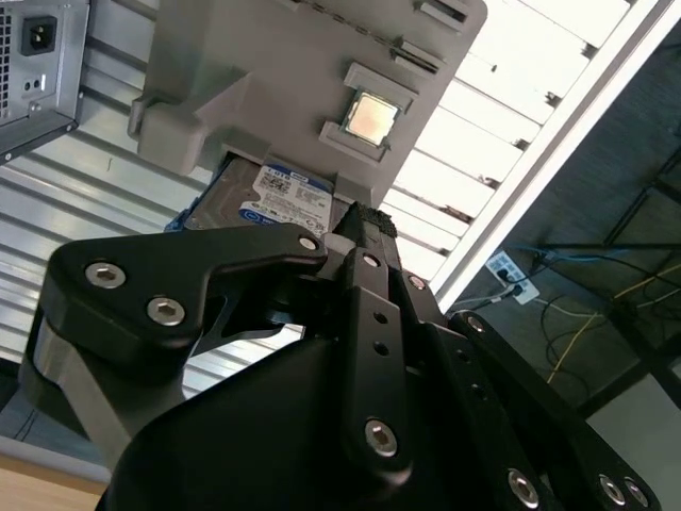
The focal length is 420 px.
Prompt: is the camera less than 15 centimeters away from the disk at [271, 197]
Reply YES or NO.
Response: NO

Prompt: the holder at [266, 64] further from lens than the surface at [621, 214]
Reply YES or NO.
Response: NO

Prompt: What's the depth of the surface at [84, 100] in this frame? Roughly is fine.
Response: That's 0.35 meters.

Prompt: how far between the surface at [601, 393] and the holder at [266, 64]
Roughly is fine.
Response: Roughly 1.91 meters.

